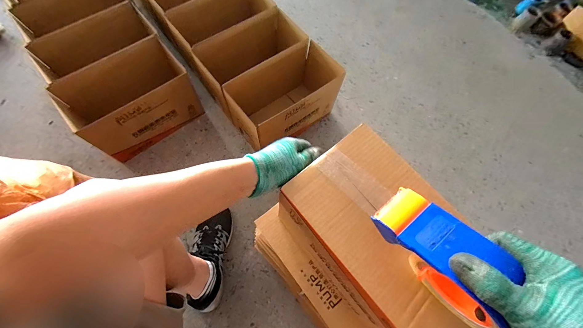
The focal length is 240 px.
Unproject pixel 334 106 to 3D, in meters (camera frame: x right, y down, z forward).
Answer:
(0.168, -0.227, 0.958)

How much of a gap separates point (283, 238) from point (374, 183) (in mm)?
263

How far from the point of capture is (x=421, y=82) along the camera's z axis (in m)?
1.01

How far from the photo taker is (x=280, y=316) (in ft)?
2.30

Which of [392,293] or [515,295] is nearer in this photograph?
[515,295]

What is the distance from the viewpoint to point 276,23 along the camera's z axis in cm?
88.8

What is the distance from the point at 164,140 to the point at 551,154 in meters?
1.42

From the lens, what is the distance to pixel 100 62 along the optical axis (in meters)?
0.74

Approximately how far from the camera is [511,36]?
1.13 metres

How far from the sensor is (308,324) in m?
0.69

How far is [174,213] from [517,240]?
356 mm

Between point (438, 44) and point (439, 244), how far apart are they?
3.718 feet

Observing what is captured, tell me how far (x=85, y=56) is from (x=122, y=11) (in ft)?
0.66

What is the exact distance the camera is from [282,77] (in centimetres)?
84.5

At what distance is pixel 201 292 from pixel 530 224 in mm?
1061

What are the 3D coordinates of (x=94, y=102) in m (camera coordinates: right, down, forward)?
(-0.683, -0.214, 0.852)

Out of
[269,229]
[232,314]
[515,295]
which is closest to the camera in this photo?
[515,295]

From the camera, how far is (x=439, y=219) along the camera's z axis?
0.870 feet

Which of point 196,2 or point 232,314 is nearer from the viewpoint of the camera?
point 232,314

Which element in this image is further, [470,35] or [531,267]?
[470,35]

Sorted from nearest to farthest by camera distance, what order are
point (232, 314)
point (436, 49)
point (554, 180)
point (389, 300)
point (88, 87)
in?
point (389, 300)
point (232, 314)
point (88, 87)
point (554, 180)
point (436, 49)

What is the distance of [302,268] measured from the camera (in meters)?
0.51

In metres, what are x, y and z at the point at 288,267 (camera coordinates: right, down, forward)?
(-0.006, 0.218, 0.515)
